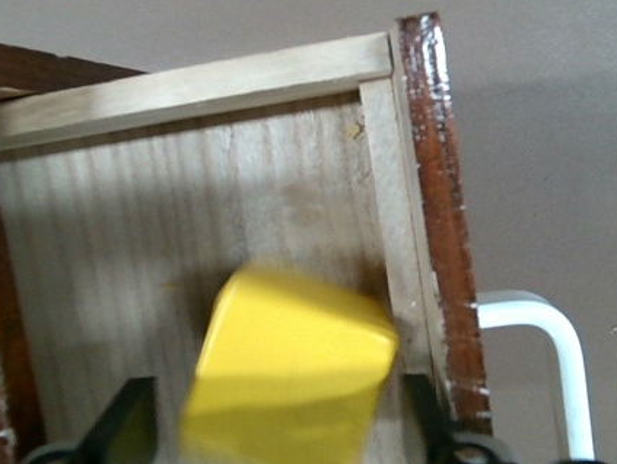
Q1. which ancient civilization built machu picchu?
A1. machu picchu was built by the inca in the 15th century.

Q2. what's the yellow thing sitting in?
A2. an open wooden drawer

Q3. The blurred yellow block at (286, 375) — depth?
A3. 14.3cm.

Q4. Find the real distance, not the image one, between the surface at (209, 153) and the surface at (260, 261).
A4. 3.6cm.

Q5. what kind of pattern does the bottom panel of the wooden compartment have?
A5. it has pale wood grain with thin parallel stripes running along it.

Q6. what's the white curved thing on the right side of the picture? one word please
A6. handle

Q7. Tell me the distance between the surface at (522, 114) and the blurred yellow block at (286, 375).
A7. 21.5cm.

